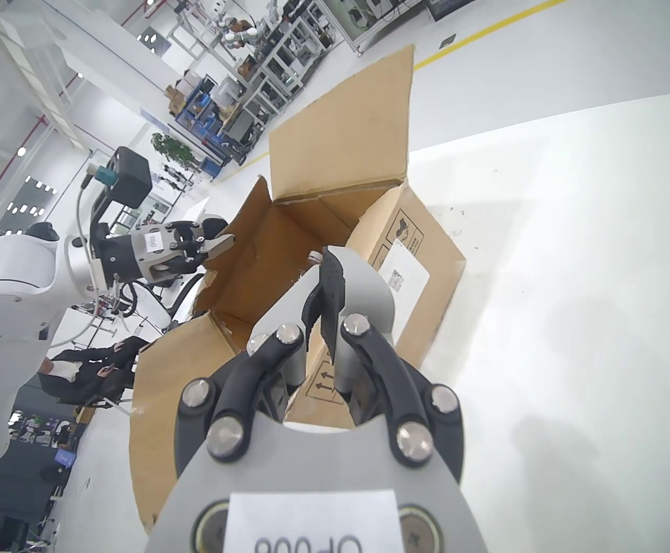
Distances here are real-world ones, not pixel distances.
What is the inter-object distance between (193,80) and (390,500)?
681.8 cm

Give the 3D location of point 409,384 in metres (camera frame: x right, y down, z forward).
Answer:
(0.022, 0.033, 0.068)

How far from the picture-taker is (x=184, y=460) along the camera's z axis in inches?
2.14

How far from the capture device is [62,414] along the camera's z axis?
3702 millimetres

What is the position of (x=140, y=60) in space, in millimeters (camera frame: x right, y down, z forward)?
(-3783, -4147, 4666)

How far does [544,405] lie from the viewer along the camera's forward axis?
20.5cm

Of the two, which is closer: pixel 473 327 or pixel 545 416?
pixel 545 416

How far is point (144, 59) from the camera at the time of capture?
469.8 cm

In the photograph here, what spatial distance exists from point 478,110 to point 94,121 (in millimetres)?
7566

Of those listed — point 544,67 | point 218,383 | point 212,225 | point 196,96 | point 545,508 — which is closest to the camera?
point 218,383

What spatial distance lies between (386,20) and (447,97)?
2012 millimetres

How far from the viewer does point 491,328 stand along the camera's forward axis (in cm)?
26.5

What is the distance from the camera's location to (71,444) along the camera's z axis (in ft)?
12.05

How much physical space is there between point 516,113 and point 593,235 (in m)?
1.29

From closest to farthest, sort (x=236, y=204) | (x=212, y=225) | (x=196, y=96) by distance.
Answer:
(x=212, y=225)
(x=236, y=204)
(x=196, y=96)

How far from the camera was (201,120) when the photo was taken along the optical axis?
507.7cm

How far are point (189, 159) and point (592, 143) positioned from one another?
6.70 meters

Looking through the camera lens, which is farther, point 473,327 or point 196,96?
point 196,96

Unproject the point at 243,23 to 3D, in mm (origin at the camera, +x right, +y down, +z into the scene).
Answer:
(-1408, -4039, 3904)

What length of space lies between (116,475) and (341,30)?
570.9 cm

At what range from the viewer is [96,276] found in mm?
257

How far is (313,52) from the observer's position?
4358mm

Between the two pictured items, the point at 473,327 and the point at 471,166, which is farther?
the point at 471,166
